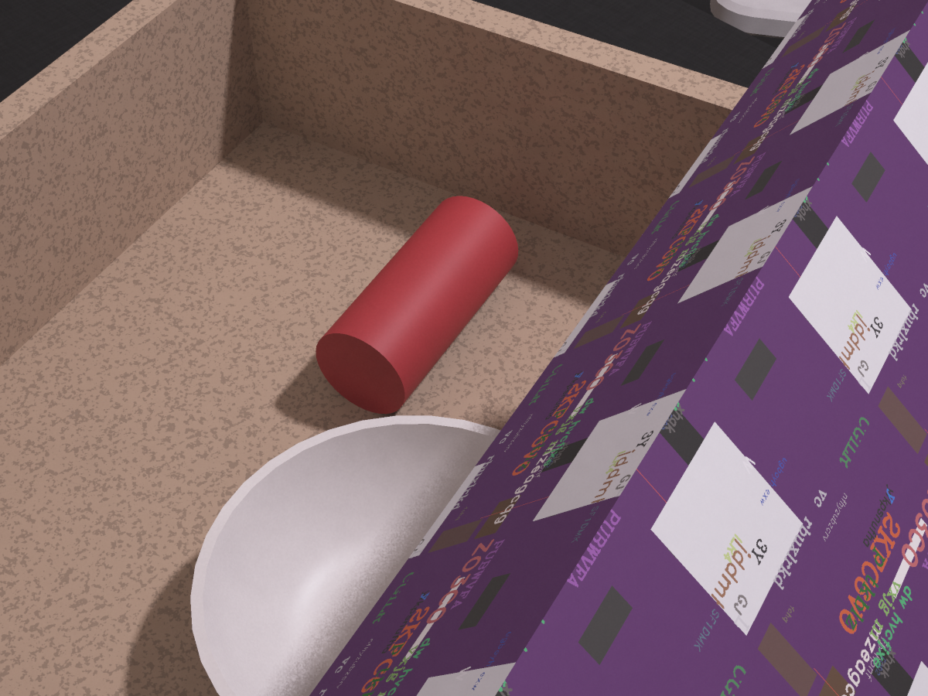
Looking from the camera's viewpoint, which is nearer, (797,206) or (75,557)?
(797,206)

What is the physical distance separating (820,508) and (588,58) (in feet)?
0.812

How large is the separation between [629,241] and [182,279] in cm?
14.9

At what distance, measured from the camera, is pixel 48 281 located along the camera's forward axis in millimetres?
452

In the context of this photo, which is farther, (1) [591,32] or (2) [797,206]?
(1) [591,32]

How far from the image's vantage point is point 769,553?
0.205 meters

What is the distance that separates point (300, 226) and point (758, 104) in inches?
8.78

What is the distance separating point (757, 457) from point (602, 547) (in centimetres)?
3.5

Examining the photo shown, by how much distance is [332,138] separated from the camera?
1.691 ft

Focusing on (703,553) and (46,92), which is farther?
(46,92)

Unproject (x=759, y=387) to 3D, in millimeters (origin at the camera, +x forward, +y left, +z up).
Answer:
(214, -44, -6)

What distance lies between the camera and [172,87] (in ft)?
1.550

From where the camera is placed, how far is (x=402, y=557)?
1.284ft

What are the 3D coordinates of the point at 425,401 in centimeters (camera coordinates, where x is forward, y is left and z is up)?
(43.5, 1.2, -1.6)

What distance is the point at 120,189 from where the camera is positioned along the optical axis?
468mm

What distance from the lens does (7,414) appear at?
433 millimetres

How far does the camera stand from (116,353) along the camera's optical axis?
45.0 centimetres
